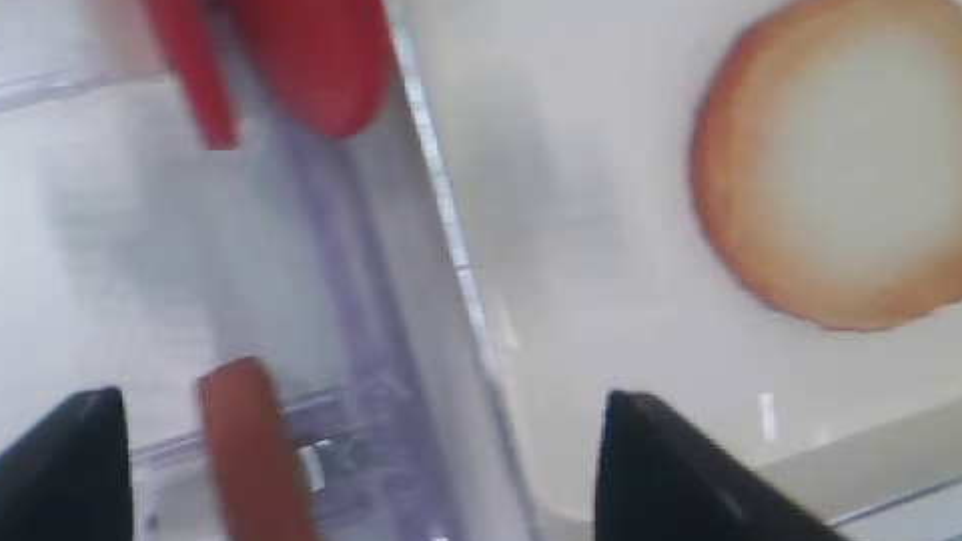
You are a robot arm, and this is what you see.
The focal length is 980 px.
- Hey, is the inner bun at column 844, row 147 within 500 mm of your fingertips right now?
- yep
